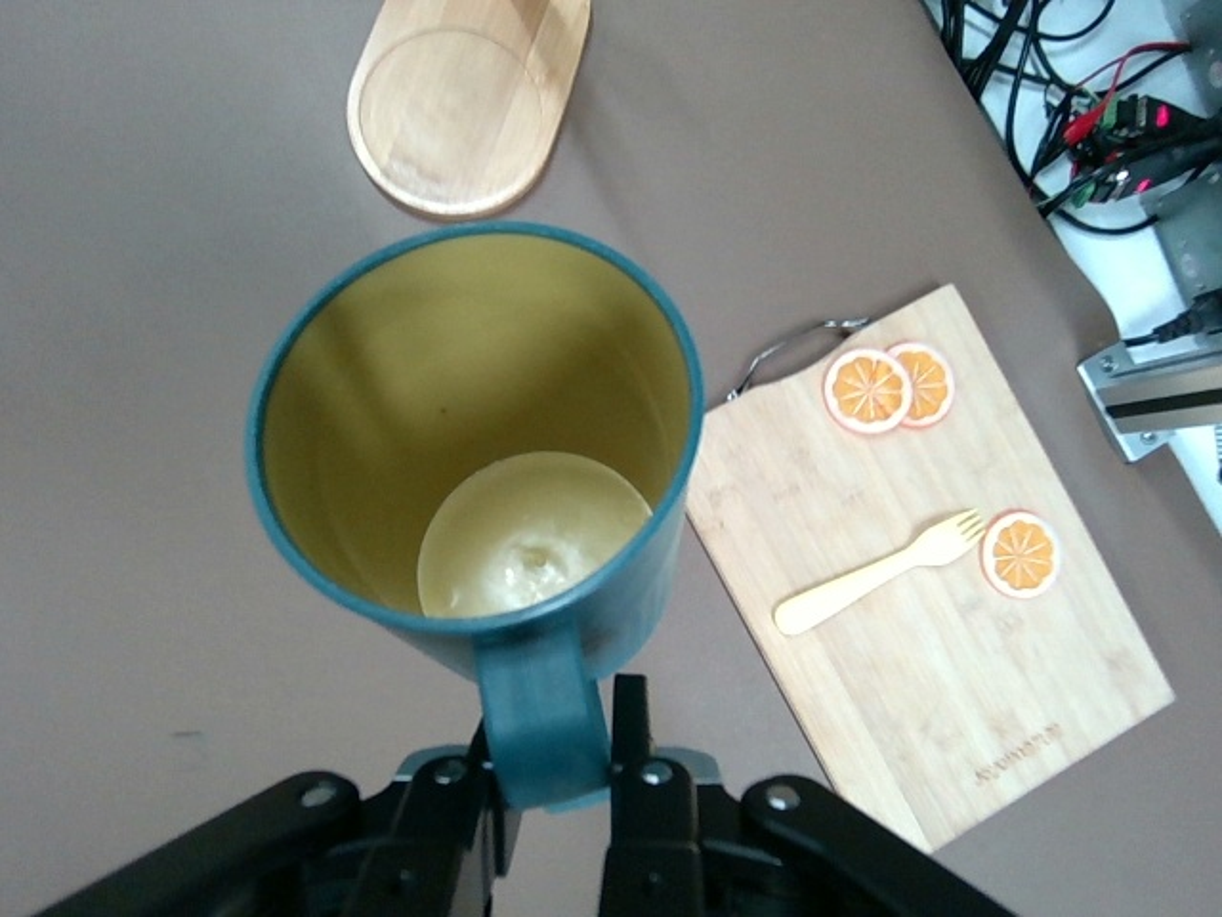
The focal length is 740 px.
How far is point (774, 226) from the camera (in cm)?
51.6
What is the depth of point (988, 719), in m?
0.500
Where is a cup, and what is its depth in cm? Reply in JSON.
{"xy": [478, 344], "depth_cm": 17.1}
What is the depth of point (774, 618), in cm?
48.6
